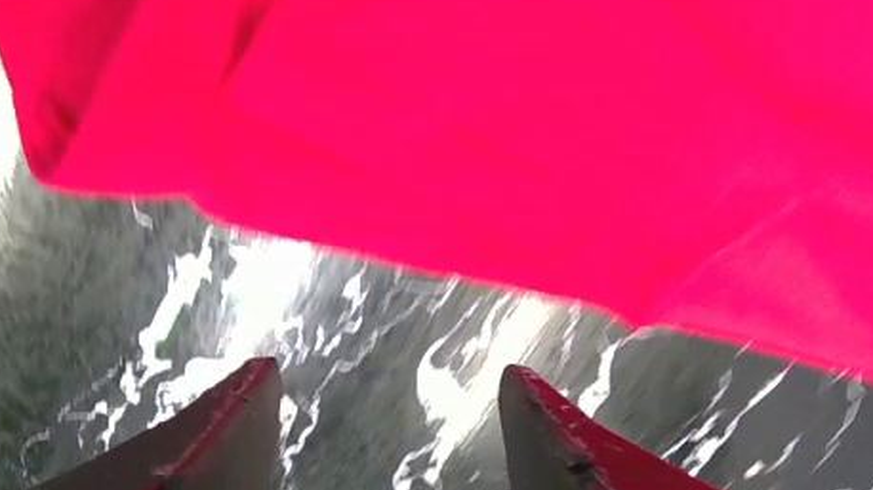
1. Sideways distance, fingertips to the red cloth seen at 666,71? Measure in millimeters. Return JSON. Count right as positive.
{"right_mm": 85}
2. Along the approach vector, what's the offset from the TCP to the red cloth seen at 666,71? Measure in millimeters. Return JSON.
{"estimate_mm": 121}
